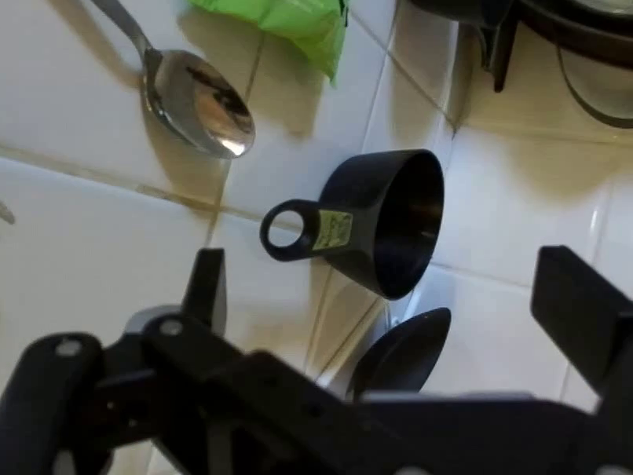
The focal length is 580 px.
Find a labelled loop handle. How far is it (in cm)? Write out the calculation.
Position in the image: (327, 222)
Edge pixels: (307, 200), (307, 258)
Span in pixels = 258 − 200 = 58 px
Real span ≈ 2.3 cm
Depth = focal length × real span / span in pixels = 580 × 2.3 / 58 = 23.0 cm
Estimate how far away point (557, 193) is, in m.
0.410
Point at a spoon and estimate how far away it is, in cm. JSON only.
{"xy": [195, 103], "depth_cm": 19.2}
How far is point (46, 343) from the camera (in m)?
0.107
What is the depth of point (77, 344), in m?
0.107
